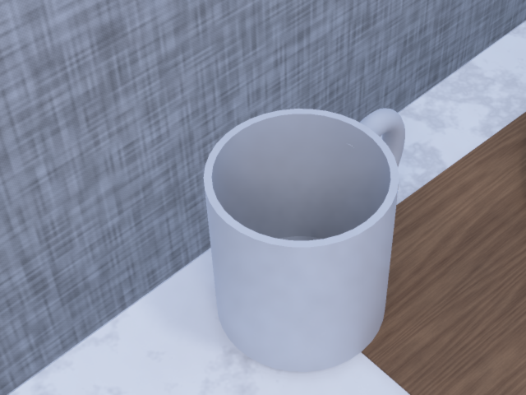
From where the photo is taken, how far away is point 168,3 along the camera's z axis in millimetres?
596

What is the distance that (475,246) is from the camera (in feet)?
1.383

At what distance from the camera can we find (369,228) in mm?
329

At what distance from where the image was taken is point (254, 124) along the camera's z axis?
1.207ft

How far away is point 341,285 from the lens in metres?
0.343

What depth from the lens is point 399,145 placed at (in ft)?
1.328

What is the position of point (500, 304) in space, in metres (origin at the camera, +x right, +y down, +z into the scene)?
(0.100, 0.045, 0.399)

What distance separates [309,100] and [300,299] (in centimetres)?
44.2

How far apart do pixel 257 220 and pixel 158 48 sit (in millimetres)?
238

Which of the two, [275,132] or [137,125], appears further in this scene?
[137,125]

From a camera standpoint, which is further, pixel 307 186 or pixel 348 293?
pixel 307 186

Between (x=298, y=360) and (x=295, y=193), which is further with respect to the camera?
(x=295, y=193)

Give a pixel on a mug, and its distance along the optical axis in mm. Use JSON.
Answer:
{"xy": [305, 200], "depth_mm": 406}

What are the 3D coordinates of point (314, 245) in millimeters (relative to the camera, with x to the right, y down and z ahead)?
(18, 16, 323)

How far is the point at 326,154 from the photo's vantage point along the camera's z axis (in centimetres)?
38.3

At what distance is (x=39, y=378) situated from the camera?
382 millimetres

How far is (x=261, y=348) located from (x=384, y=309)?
5.5 cm

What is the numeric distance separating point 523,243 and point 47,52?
29.1 centimetres
